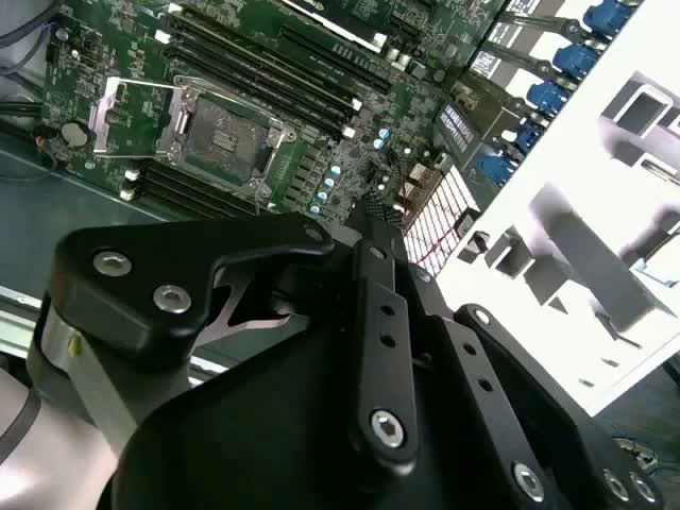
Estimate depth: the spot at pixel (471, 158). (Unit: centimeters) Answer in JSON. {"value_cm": 23.7}
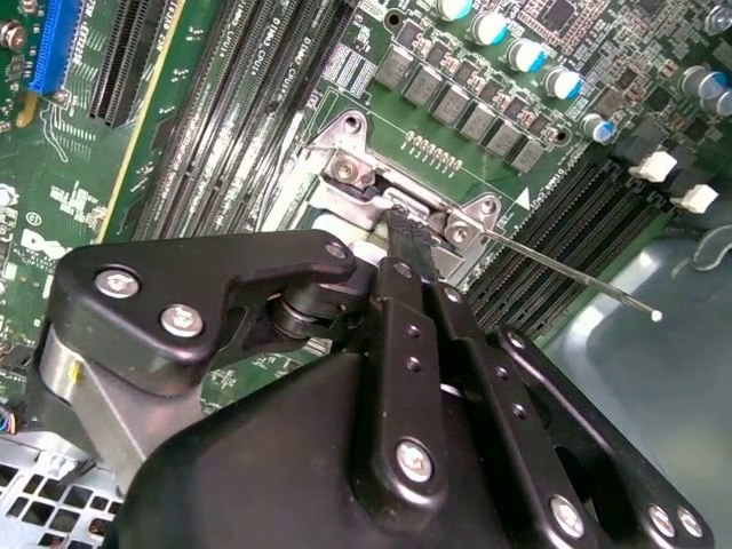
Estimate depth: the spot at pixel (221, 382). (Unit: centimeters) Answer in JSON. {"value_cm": 20.6}
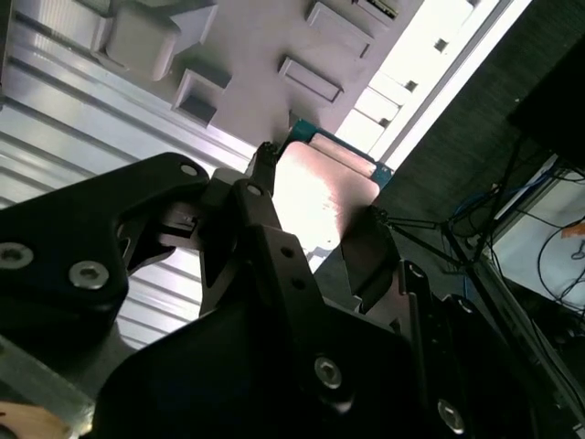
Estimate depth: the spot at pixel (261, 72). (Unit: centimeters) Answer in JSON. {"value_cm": 31.8}
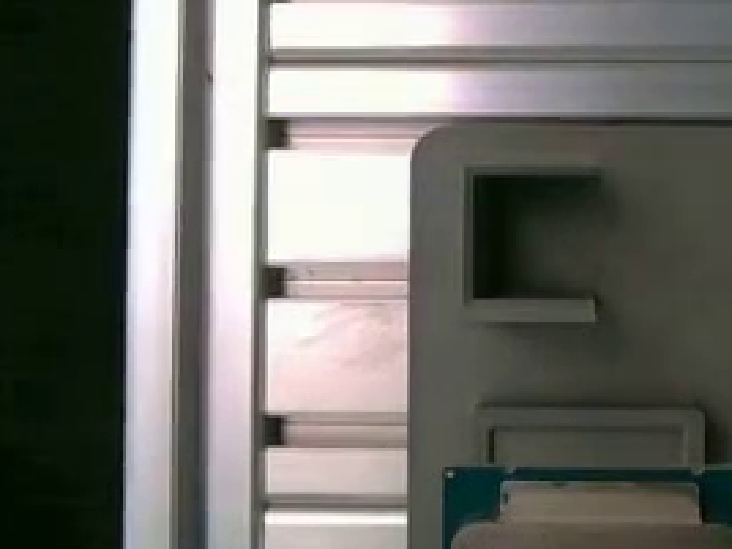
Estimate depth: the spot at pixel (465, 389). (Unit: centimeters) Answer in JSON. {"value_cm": 28.6}
